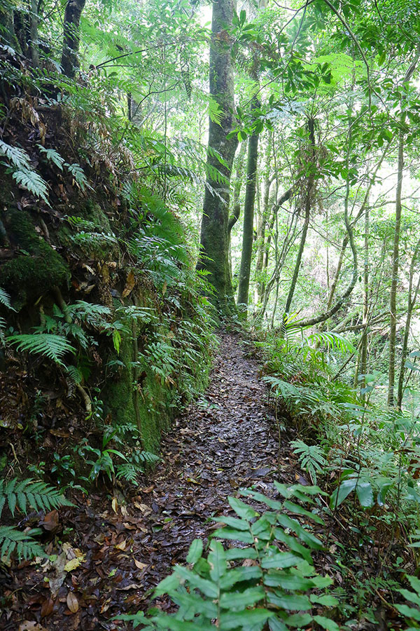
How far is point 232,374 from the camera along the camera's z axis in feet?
18.8

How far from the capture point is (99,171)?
3781 millimetres

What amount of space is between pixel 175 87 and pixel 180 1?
7.00 feet

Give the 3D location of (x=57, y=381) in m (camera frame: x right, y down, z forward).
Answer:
(-1.23, 0.52, 2.61)

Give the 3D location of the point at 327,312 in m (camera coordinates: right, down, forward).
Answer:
(3.04, -0.08, 8.38)

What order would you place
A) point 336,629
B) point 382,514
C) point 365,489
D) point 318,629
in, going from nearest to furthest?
point 336,629
point 318,629
point 365,489
point 382,514

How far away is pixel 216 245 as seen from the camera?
27.7 feet

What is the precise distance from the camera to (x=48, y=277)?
268 centimetres

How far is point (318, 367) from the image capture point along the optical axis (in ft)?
16.3

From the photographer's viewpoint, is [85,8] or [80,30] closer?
[80,30]

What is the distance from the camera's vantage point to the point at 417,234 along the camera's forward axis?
898 centimetres

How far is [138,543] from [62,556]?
1.75 feet

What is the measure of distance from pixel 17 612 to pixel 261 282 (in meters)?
12.3

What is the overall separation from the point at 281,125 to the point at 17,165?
294 inches

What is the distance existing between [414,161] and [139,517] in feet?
38.1

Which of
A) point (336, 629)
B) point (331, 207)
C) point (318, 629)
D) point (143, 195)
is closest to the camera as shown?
point (336, 629)

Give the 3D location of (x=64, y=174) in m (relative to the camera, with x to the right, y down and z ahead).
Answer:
(-1.50, -1.46, 3.35)

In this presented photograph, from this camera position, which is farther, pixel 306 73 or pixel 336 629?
pixel 306 73

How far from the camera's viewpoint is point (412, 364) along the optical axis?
2258 millimetres

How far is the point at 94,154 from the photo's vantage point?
3713mm

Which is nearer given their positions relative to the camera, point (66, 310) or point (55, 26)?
point (66, 310)

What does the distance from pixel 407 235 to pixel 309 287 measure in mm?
7738

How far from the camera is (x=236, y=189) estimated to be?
1080cm
